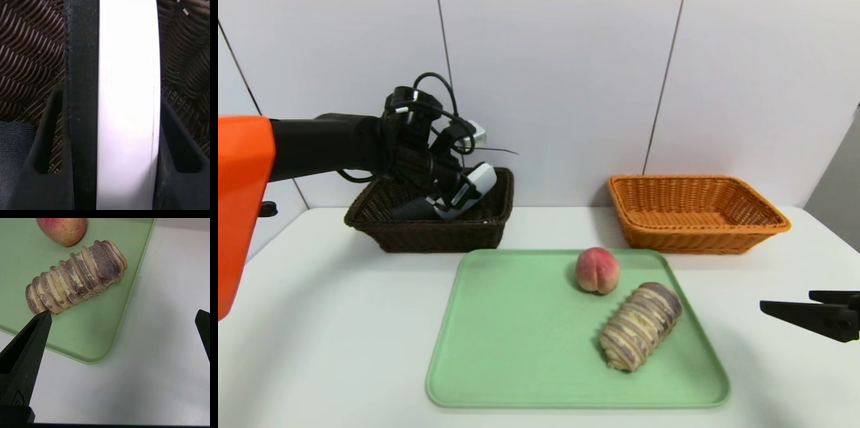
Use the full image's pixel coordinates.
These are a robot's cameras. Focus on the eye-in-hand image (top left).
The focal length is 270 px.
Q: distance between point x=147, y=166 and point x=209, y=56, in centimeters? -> 9.5
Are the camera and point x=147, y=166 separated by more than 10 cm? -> No
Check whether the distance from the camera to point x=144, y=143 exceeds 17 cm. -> No
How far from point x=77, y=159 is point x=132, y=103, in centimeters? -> 2.3
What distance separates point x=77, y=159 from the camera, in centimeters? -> 7.8
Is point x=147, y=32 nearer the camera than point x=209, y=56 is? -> Yes
